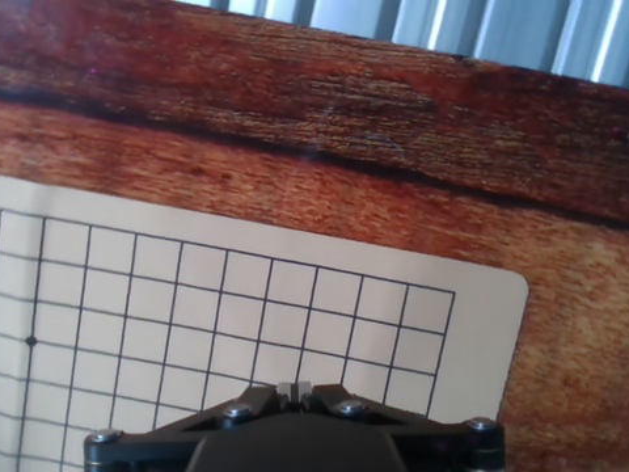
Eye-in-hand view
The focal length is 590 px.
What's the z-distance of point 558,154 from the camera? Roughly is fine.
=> Close to 292mm.
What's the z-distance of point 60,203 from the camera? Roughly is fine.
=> Close to 302mm.
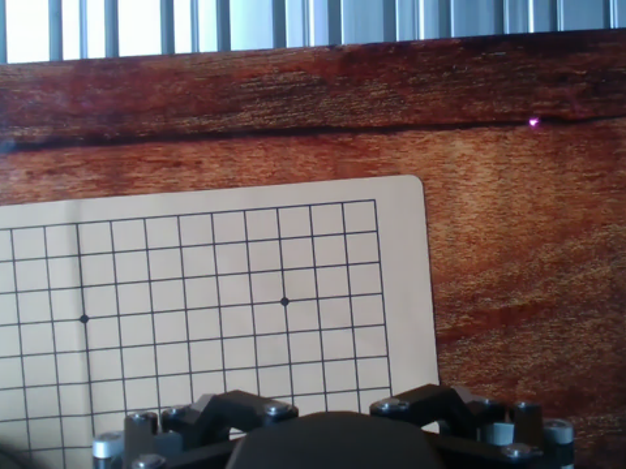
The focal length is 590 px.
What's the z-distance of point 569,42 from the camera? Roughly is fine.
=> Close to 420mm.
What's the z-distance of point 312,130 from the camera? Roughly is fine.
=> Close to 427mm.
